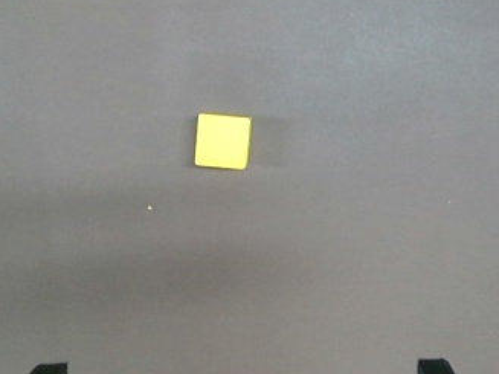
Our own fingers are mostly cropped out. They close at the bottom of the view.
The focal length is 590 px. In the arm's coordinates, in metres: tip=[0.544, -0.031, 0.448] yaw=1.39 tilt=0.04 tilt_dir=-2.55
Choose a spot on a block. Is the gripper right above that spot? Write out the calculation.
Block: pixel (223, 141)
Where the gripper would land: (282, 177)
Gap right in the image ~ -0.052 m
Gap up in the image ~ 0.042 m
Image right, in the arm's axes = (cos(yaw), sin(yaw)) = (cos(1.39), sin(1.39)) = (0.180, 0.984)
Image up, in the arm's axes = (-sin(yaw), cos(yaw)) = (-0.984, 0.180)
Move = gap right * image right + gap up * image up = -0.052 * (0.180, 0.984) + 0.042 * (-0.984, 0.180) = (-0.051, -0.044) m
Goal = tip + move = (0.544, -0.031) + (-0.051, -0.044) = (0.493, -0.075) m
Length of the move = sqrt((-0.051)**2 + (-0.044)**2) = 0.067 m
Lined up (within 0.02 m)? 0.067 >= 0.02, so no
